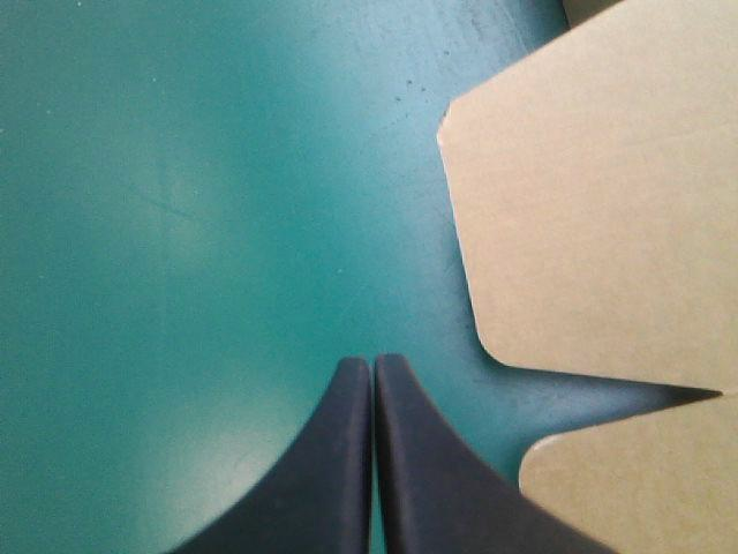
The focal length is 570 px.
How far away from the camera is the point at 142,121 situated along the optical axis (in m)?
0.371

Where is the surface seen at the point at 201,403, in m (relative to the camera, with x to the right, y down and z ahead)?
(-0.090, 0.086, 0.317)

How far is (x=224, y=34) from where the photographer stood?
1.235 feet

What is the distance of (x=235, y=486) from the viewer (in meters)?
0.303

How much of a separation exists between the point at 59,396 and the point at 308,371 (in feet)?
0.488

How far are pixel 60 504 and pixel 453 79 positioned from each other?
329 millimetres

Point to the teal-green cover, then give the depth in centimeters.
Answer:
[174,231], 34.7 centimeters

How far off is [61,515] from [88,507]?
0.016 m

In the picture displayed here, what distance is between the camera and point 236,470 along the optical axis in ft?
1.000

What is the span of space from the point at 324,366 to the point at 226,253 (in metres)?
0.090

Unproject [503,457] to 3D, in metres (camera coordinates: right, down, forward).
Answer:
(0.069, 0.104, 0.285)

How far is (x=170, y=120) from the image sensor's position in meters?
0.367

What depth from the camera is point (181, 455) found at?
312 millimetres

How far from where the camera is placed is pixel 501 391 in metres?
0.294

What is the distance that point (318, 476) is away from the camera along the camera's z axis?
0.075 m
